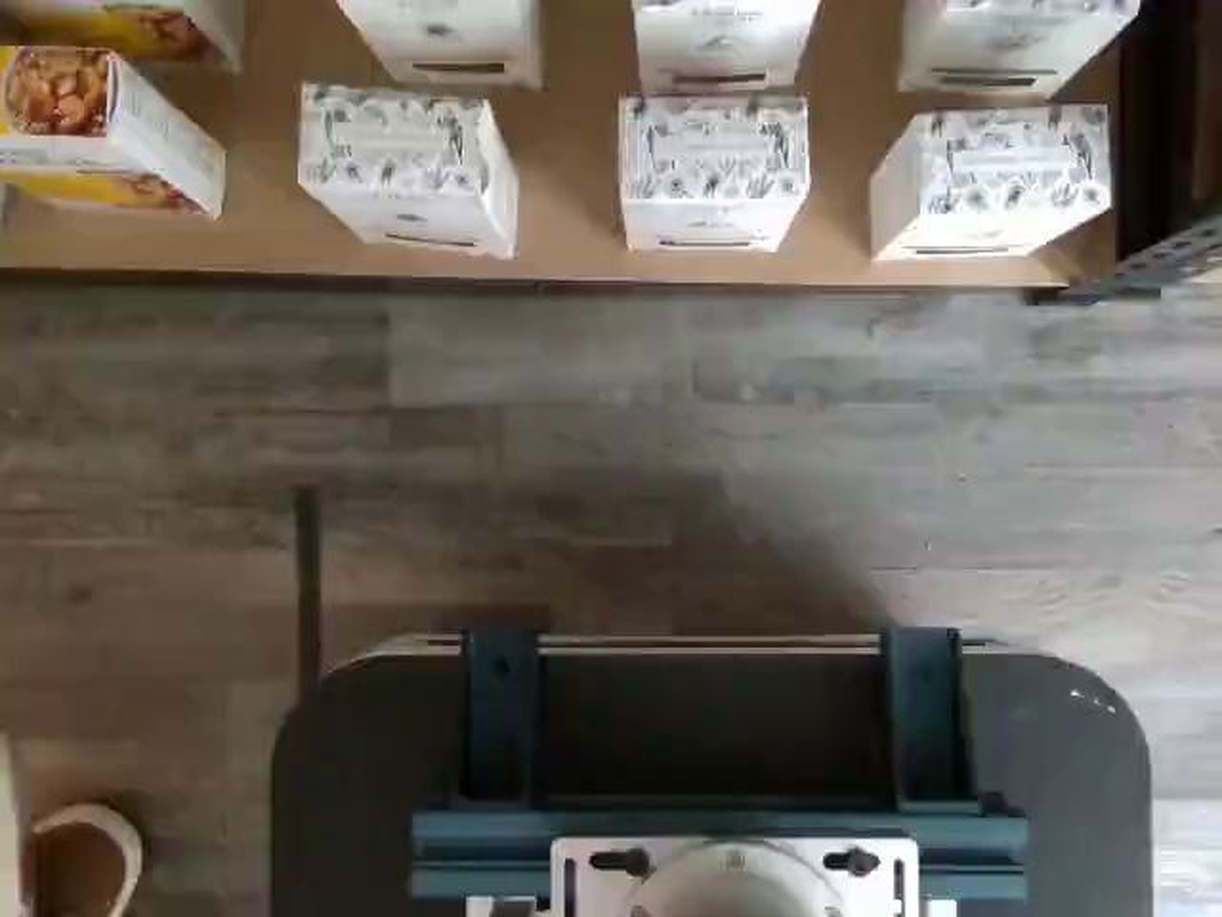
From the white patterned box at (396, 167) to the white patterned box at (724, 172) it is 0.214m.
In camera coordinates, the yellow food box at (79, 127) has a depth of 0.744m.
